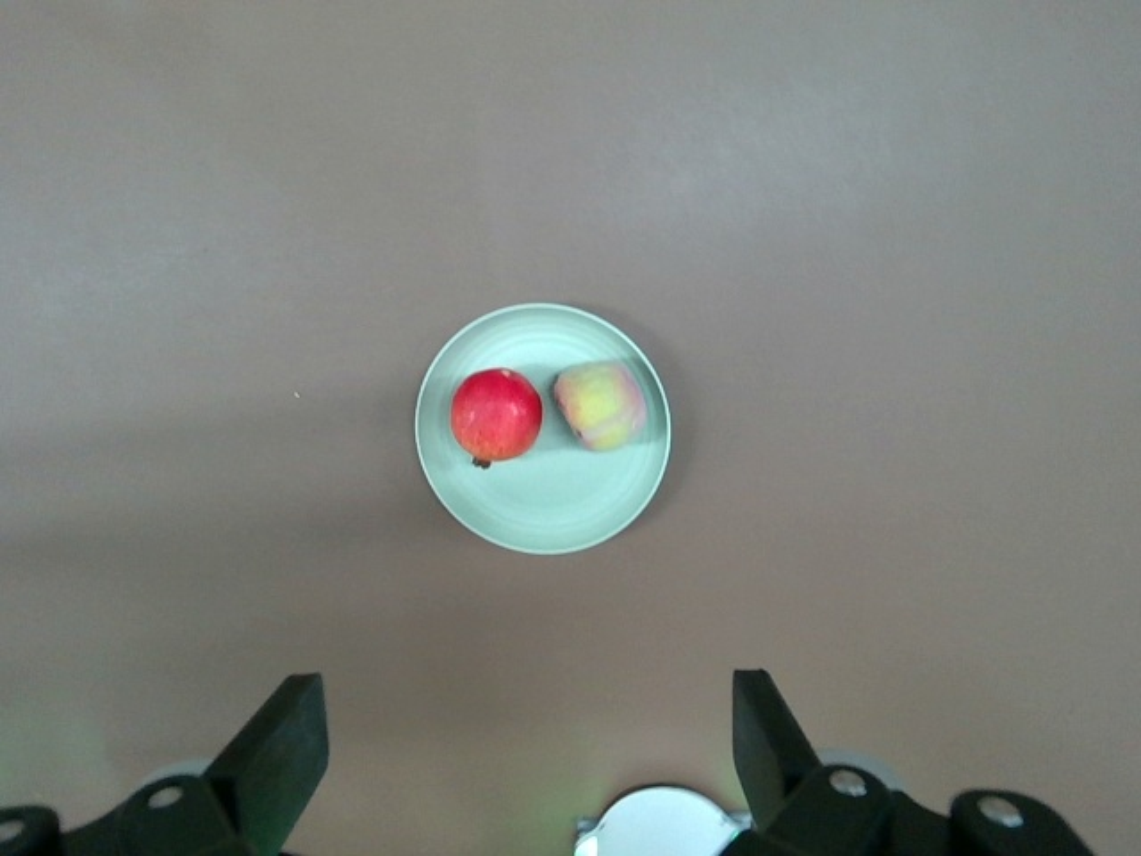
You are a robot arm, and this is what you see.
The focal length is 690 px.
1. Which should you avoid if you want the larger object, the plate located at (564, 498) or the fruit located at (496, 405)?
the fruit
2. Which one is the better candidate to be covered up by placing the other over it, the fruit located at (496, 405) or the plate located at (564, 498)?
the fruit
